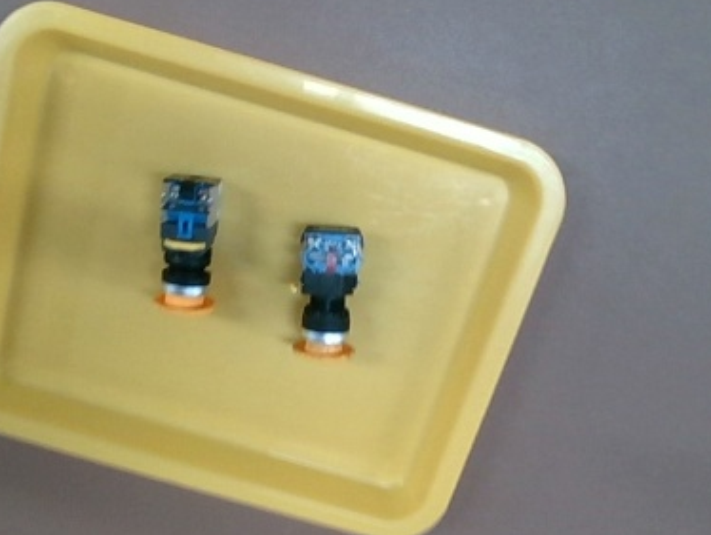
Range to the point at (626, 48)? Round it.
Roughly 0.43 metres.
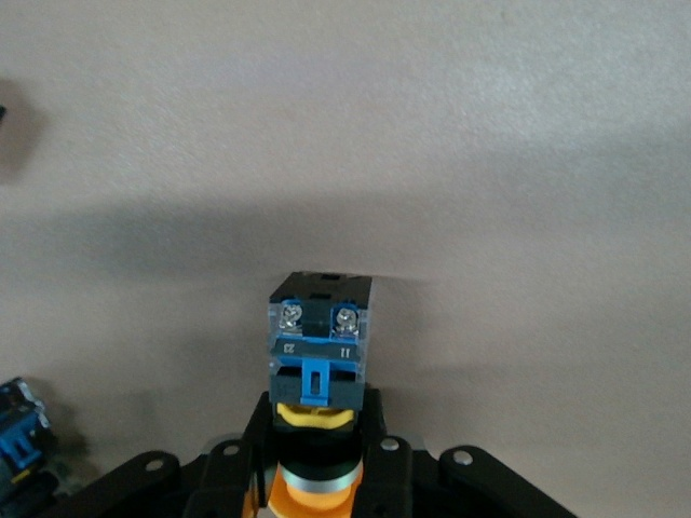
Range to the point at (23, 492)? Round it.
Roughly 0.17 metres.
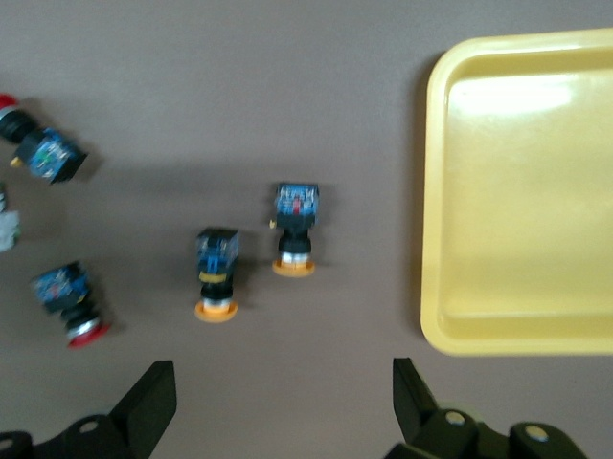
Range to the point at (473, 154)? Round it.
Roughly 0.32 metres.
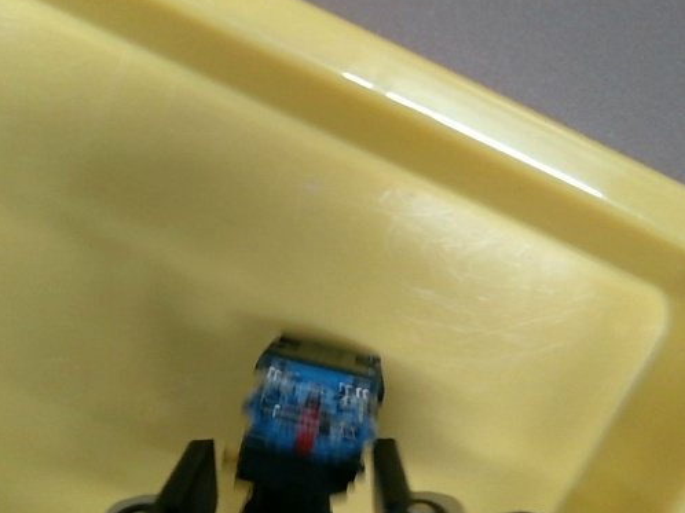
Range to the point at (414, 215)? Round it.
Roughly 0.16 metres.
